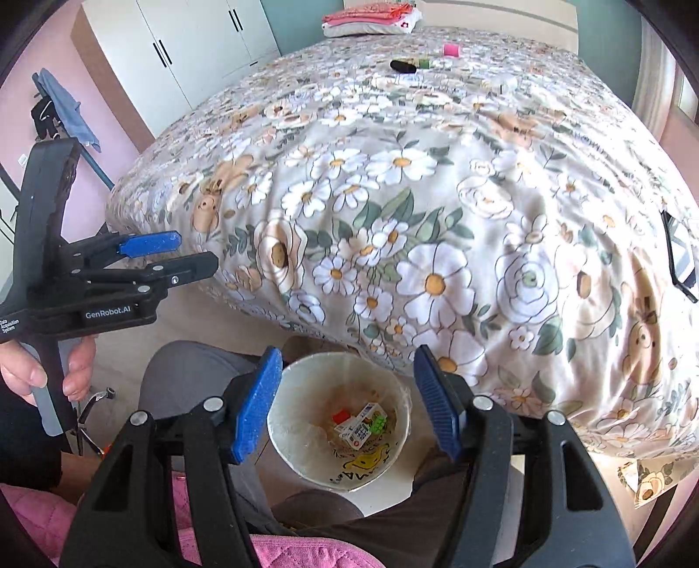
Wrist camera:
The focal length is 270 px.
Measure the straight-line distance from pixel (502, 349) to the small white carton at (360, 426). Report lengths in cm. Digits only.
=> 46.2
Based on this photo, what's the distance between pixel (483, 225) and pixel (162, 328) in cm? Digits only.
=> 123.8
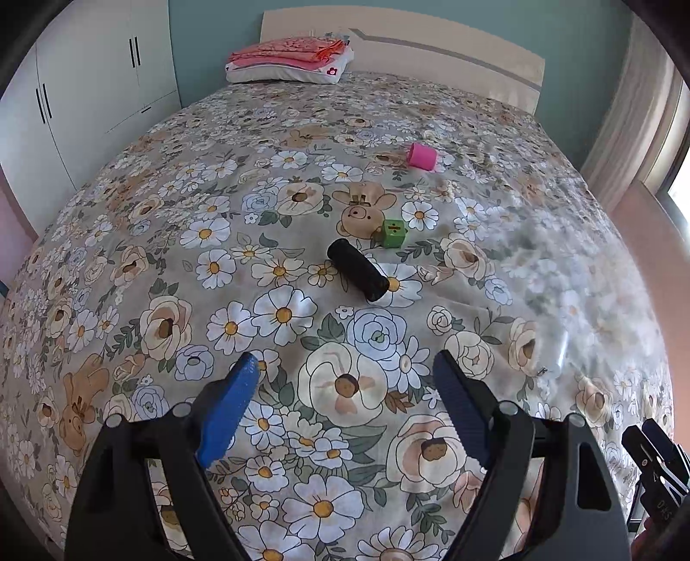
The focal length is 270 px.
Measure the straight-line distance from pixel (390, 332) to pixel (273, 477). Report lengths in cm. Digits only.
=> 19.8
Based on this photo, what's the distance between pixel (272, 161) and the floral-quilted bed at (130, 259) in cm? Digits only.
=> 34.8
